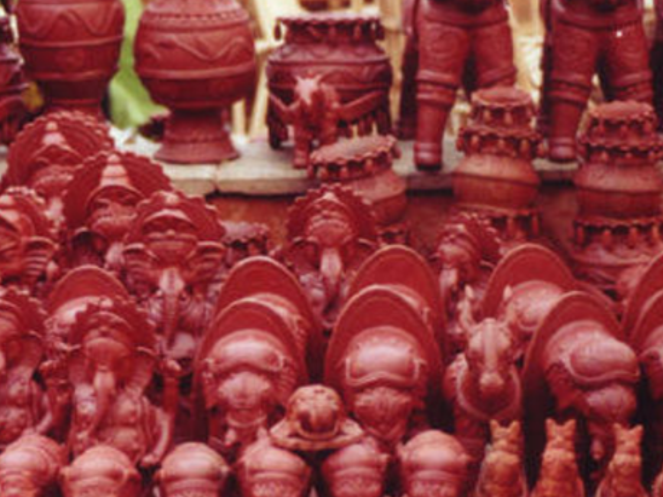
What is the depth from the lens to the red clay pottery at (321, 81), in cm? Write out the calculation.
Opposite edges: (306, 14), (306, 168)
True size across the line of sight ≈ 31.7 cm
Size in the image = 168 − 14 = 154 px
Focal length ≈ 1800 px
Depth = focal length × true size / size in the image = 1800 × 31.7 / 154 = 370.5 cm
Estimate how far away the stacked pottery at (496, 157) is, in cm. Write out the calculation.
Opposite edges: (505, 87), (505, 245)
True size across the line of sight ≈ 29.9 cm
Size in the image = 245 − 87 = 158 px
Depth = focal length × true size / size in the image = 1800 × 29.9 / 158 = 340.6 cm
